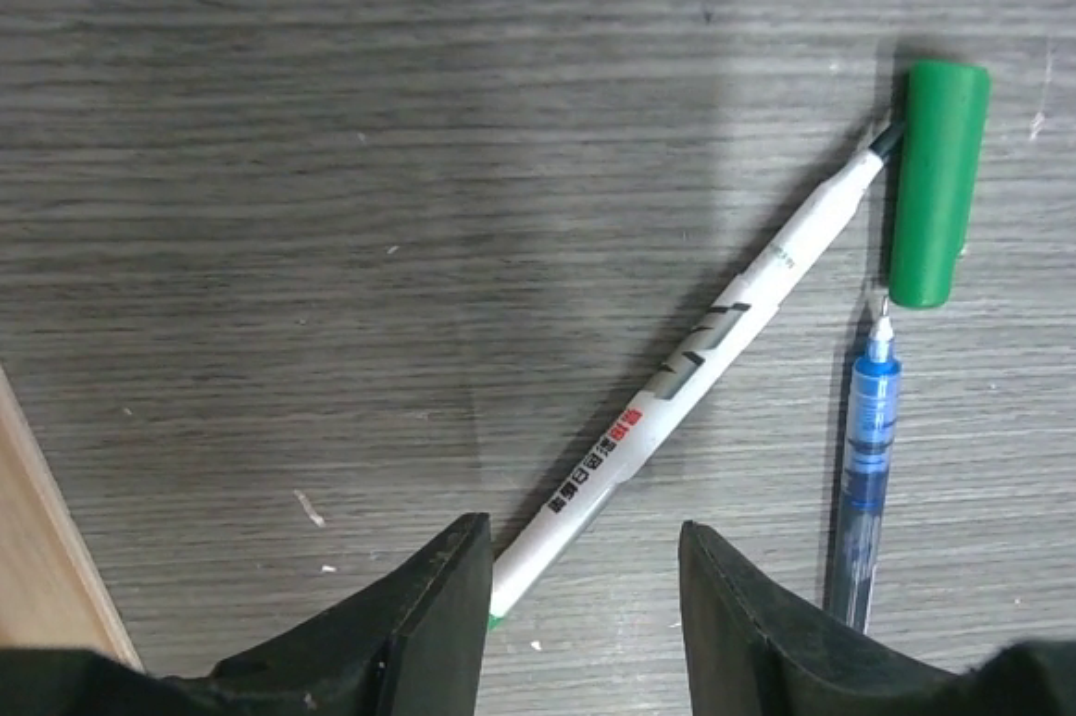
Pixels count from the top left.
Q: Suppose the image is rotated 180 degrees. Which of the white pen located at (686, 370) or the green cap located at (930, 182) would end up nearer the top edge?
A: the white pen
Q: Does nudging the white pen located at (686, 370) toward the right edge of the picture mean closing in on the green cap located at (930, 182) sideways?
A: yes
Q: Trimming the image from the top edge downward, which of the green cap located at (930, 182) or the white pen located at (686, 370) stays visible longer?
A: the white pen
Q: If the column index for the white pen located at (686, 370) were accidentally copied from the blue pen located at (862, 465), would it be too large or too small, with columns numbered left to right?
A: too large
